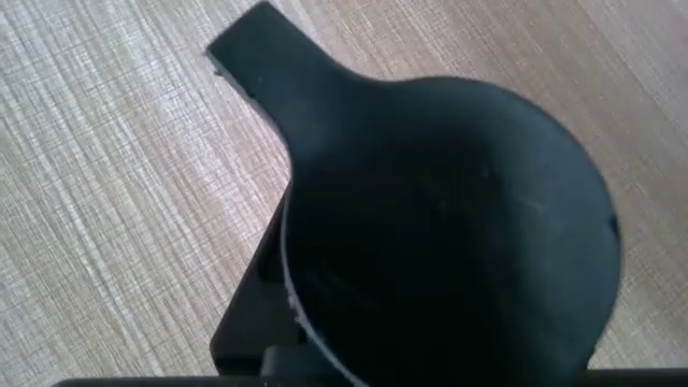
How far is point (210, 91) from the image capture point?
168 mm

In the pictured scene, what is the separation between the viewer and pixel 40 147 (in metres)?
0.152

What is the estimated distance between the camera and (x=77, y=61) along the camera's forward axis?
0.162 meters

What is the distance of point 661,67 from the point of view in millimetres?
211

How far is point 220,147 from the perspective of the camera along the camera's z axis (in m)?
0.163

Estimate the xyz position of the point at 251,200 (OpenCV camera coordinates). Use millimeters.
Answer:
(-42, 4, 160)

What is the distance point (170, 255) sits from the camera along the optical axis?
0.151 meters

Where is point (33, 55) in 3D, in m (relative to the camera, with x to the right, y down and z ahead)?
(-0.142, -0.063, 0.160)

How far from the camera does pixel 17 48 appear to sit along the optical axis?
0.159 meters

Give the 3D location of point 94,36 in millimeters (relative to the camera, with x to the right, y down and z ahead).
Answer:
(-118, -74, 166)

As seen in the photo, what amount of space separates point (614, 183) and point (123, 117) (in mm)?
250

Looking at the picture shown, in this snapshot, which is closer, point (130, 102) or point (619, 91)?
point (130, 102)

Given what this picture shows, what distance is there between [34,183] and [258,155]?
95mm

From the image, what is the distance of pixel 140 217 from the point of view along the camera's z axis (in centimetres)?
15.2

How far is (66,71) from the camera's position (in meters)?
0.160

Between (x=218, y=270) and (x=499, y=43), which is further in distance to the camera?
(x=499, y=43)

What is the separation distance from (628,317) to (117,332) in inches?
9.27

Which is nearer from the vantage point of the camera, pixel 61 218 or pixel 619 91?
pixel 61 218

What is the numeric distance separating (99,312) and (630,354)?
242mm

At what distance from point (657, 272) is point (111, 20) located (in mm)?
301

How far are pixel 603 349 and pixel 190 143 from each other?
0.219m
